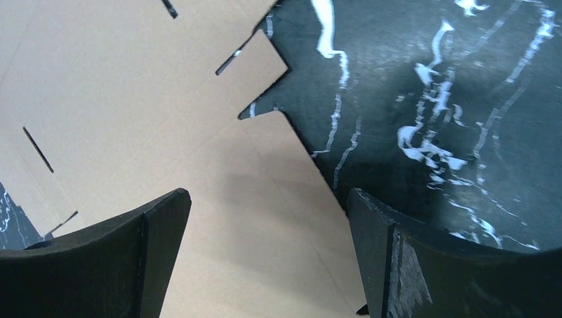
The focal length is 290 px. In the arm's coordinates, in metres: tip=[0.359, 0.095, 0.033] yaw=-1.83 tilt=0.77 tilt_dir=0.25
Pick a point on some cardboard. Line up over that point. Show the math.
Cardboard: at (123, 105)
Where the gripper would land: (283, 184)
Error right in the image ≈ -0.125 m
Error up in the image ≈ 0.046 m
Image right, in the arm's axes = (cos(yaw), sin(yaw)) = (cos(-1.83), sin(-1.83)) = (-0.256, -0.967)
Image up, in the arm's axes = (-sin(yaw), cos(yaw)) = (0.967, -0.256)
Move = error right · image right + error up · image up = -0.125 · (-0.256, -0.967) + 0.046 · (0.967, -0.256) = (0.076, 0.109) m
Goal = tip + move = (0.359, 0.095) + (0.076, 0.109) = (0.435, 0.204) m
Length of the move = √(0.076² + 0.109²) = 0.133 m
Already lined up (within 0.02 m)? 0.133 ≥ 0.02, so no
